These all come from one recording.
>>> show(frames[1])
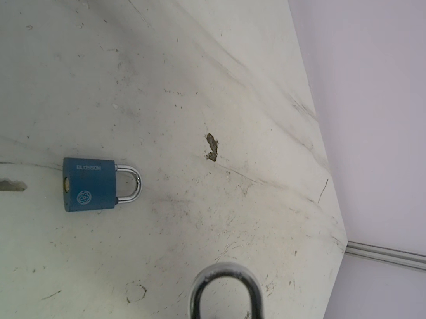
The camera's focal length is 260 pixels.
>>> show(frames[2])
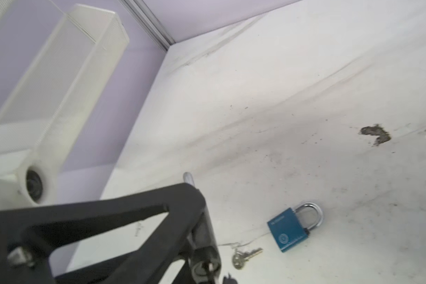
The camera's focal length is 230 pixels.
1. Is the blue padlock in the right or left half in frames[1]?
left
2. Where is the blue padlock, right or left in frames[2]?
right
